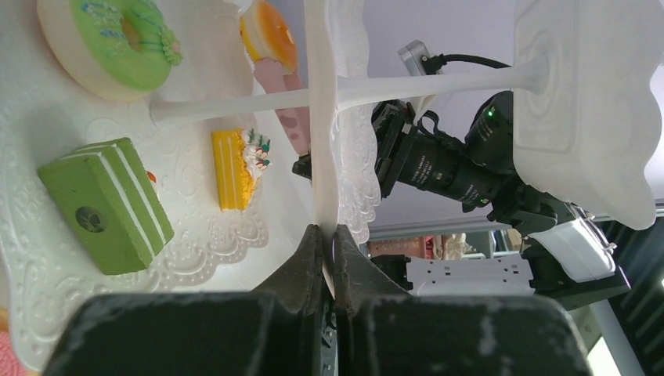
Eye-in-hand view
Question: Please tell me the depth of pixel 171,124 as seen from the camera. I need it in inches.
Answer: 10.7

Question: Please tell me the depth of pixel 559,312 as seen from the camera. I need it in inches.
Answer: 1.3

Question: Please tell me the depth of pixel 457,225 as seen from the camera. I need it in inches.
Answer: 38.7

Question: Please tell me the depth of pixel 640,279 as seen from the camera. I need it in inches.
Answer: 105.5

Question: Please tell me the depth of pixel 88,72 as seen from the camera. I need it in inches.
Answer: 7.6

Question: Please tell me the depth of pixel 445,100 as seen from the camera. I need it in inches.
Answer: 26.4

